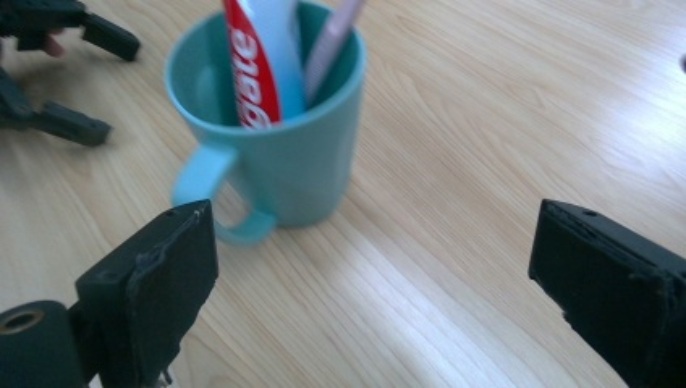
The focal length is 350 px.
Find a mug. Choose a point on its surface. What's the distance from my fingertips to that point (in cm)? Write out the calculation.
Where the fingertips would meet: at (370, 214), depth ≈ 11.2 cm
Mug: at (282, 164), depth ≈ 15.5 cm
Ahead = object depth − fingertip depth = 15.5 − 11.2 = 4.3 cm
Right of the fingertips ≈ -3.5 cm
Down from the fingertips ≈ -1.9 cm
Straight-line distance = √(ahead² + right² + down²) = √(4.3² + (-3.5)² + (-1.9)²) = 5.9 cm
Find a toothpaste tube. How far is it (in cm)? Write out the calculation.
Position in the image: (261, 20)
Opposite edges: (232, 65), (300, 60)
Size in pixels = √((300 − 232)² + (65 − 60)²) = 68 px
True size ≈ 3.1 cm
Distance = focal length × true size / size in pixels = 350 × 3.1 / 68 = 16.0 cm
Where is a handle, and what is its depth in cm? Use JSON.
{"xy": [212, 160], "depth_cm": 13.8}
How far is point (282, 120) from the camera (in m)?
0.17
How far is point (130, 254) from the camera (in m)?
0.07
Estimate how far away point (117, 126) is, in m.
0.27
